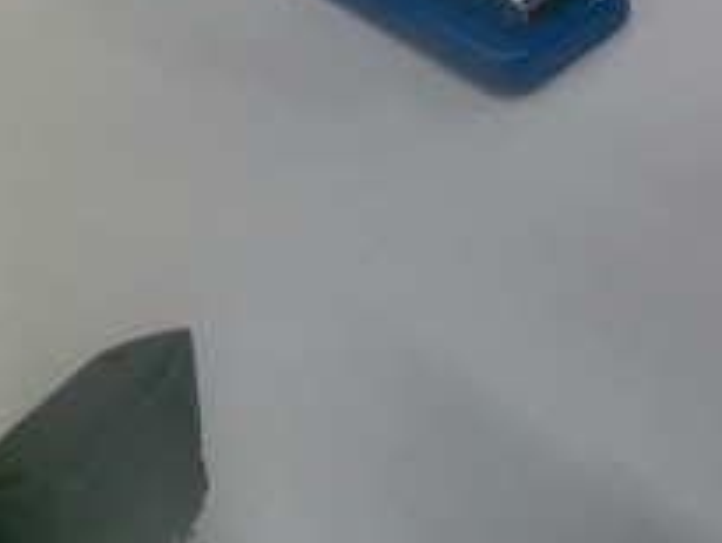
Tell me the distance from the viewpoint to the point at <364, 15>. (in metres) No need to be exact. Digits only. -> 0.22
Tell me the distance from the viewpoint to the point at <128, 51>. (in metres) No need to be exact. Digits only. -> 0.23
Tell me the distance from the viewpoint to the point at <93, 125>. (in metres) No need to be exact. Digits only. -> 0.22
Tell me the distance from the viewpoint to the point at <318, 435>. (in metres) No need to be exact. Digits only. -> 0.15
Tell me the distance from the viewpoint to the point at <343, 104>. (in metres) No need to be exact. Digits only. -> 0.20
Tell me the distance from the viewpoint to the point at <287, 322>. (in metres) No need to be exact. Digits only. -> 0.17
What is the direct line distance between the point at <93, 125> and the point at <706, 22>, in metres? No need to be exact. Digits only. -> 0.16
